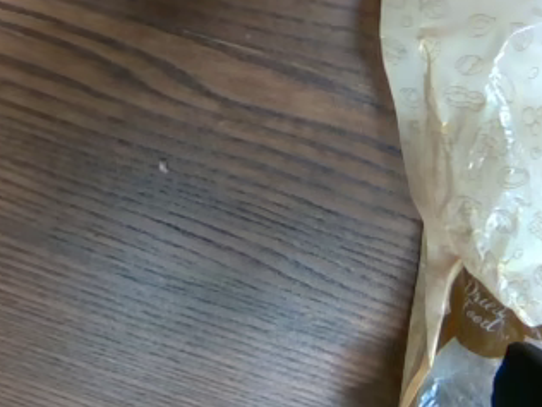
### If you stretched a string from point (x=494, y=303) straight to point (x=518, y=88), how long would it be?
From point (x=494, y=303) to point (x=518, y=88) it is 0.054 metres.

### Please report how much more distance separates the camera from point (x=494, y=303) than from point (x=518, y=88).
Point (x=494, y=303) sits deeper in the scene than point (x=518, y=88), by 0.022 metres.

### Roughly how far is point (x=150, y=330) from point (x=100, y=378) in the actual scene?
Point (x=150, y=330) and point (x=100, y=378) are 0.030 metres apart.

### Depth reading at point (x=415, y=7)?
The camera's distance to point (x=415, y=7) comes out to 0.132 metres.

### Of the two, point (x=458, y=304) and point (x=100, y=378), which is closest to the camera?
In the depth comparison of point (x=458, y=304) and point (x=100, y=378), the closer one is point (x=458, y=304).

